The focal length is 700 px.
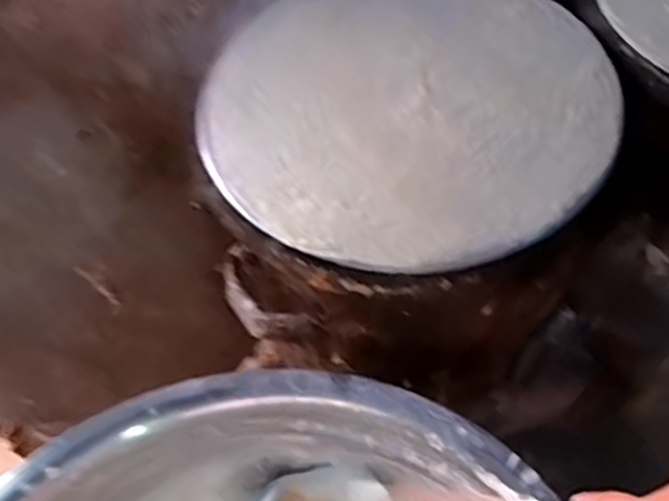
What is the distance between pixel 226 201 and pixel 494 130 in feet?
0.779

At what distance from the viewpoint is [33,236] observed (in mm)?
909

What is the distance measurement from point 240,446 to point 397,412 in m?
0.157

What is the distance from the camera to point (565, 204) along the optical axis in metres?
0.555

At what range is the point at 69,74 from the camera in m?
0.847

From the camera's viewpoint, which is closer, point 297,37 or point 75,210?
point 297,37

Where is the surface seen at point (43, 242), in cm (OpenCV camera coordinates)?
(-35.7, -0.8, 92.5)

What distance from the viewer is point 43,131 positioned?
86.7cm

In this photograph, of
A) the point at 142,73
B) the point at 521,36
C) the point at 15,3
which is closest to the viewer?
the point at 521,36

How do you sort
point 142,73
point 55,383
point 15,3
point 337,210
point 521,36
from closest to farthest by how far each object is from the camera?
1. point 337,210
2. point 521,36
3. point 15,3
4. point 142,73
5. point 55,383

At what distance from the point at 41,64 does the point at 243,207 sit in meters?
0.370

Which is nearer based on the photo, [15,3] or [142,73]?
[15,3]

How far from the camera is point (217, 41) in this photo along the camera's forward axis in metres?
0.690

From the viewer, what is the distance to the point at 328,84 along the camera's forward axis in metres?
0.652

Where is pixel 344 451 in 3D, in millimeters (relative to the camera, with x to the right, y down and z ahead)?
(10, 190, 657)

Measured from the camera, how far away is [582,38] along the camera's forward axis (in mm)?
675

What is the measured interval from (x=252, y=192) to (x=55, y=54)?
1.194 ft

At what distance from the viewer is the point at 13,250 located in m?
0.887

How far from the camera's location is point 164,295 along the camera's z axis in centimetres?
115.5

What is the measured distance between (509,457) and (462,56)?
0.364 meters

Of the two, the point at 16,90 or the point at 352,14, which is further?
the point at 16,90

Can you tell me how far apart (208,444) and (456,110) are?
14.62 inches

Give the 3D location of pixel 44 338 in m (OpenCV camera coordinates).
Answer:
(-0.375, 0.117, 0.966)
